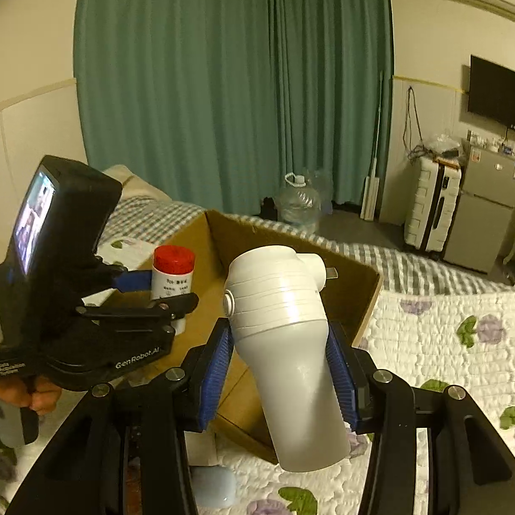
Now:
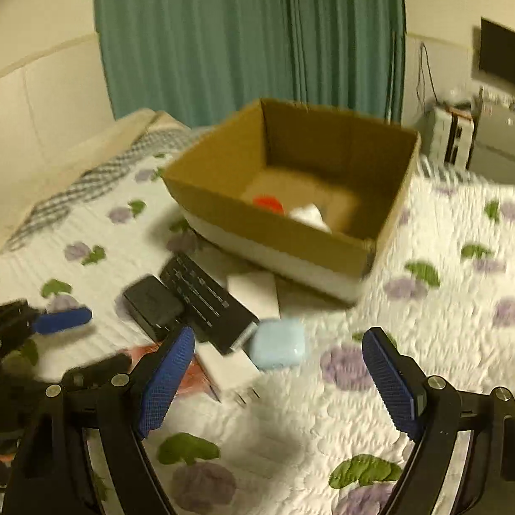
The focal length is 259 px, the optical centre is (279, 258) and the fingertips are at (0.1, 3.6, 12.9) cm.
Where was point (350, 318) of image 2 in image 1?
[281, 469]
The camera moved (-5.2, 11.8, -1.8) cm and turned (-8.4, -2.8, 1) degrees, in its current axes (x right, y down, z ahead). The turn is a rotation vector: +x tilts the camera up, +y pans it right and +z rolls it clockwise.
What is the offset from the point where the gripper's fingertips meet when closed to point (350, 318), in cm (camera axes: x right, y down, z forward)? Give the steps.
Match in image 1: (281, 469)
Lens distortion: too large to triangulate
Depth ≈ 24.0 cm
Right of the camera ≈ 6.9 cm
Down from the camera ≈ 5.8 cm
Offset = (right, down, depth) - fingertips = (6.9, 5.8, 24.0) - (0.1, 3.6, 12.9) = (6.8, 2.2, 11.1) cm
Would closing now pinch that exact spot? no
